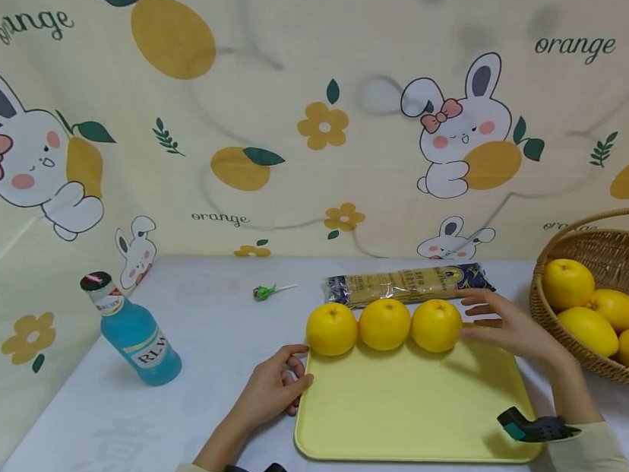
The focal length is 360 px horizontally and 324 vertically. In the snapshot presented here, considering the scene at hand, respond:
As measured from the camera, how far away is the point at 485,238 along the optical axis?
637 mm

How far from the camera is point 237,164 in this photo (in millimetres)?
566

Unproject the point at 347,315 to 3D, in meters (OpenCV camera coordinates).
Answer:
(0.047, 0.126, 0.513)

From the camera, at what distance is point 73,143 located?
1.734 feet

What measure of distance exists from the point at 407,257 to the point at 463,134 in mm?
308

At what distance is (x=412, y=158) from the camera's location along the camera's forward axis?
1.714ft

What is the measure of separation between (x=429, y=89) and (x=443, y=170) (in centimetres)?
13.2

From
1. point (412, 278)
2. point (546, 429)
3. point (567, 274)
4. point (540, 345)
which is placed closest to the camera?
point (546, 429)

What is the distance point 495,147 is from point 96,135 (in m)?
0.559

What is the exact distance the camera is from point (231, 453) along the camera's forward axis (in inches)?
16.42

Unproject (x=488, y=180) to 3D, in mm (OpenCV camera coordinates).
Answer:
(268, -97, 531)

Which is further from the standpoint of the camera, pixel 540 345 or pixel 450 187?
pixel 450 187

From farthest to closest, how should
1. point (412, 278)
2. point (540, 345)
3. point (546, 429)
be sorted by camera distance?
1. point (412, 278)
2. point (540, 345)
3. point (546, 429)

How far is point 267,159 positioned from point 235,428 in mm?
390

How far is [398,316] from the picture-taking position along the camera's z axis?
50.1cm

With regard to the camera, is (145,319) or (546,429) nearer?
(546,429)

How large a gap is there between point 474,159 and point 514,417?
375mm

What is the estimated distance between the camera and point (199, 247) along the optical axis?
75.1 centimetres

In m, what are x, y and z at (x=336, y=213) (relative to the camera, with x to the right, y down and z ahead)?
(0.039, -0.043, 0.634)

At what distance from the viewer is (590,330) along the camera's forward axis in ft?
1.452

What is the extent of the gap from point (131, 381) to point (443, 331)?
444 millimetres

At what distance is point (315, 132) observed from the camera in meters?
0.515

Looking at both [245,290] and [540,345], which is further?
[245,290]
